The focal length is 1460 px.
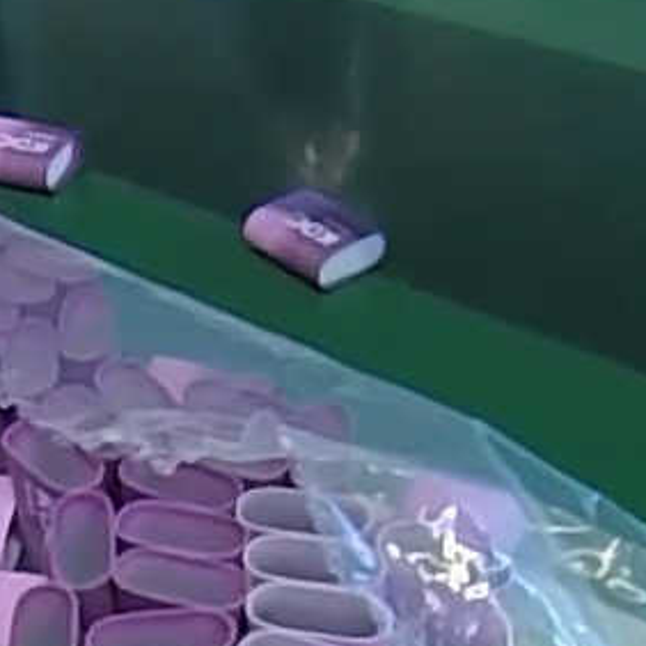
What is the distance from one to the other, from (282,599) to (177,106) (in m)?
0.890

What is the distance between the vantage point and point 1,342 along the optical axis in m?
0.424

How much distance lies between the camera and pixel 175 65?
1113 millimetres

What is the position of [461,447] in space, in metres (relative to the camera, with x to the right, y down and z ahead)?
(0.038, 0.035, 0.403)

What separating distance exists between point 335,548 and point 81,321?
12.2 centimetres

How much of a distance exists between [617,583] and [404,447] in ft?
0.220

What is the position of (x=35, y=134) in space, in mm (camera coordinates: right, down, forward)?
(-116, -76, 587)

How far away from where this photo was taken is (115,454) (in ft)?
1.243

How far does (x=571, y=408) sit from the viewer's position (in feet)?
1.671

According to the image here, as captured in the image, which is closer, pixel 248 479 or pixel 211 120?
pixel 248 479

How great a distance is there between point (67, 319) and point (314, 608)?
0.136 meters

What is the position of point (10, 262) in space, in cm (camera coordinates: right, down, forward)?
(-9.8, -1.9, 45.4)

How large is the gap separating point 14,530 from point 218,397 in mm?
75

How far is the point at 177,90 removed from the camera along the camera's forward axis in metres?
1.167

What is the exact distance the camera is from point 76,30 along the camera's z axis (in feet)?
3.543

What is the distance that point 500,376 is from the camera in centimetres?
51.8

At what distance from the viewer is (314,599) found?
34.2 cm

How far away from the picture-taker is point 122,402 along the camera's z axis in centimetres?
39.9

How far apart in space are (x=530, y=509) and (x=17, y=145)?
11.28 inches
